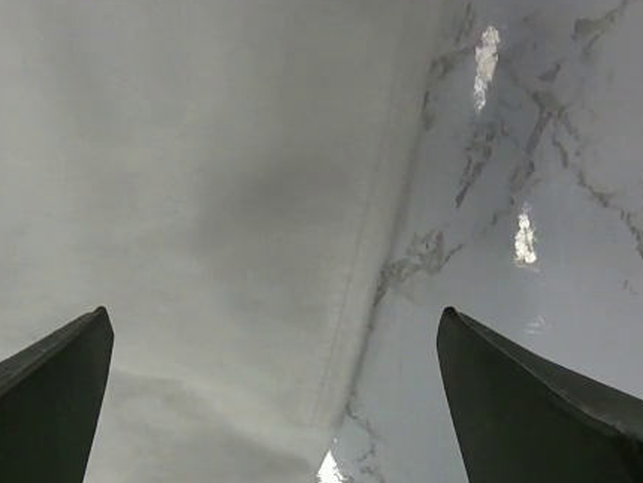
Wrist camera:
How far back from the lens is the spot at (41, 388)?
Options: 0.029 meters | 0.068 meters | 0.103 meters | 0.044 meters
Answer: 0.103 meters
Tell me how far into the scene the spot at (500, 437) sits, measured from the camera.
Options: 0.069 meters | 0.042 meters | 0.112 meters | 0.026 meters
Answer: 0.112 meters
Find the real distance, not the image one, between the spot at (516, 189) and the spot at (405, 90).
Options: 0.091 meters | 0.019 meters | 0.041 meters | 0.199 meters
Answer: 0.041 meters
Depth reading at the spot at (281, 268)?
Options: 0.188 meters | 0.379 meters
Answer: 0.188 meters
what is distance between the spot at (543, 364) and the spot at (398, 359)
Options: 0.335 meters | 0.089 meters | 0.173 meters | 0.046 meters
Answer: 0.089 meters
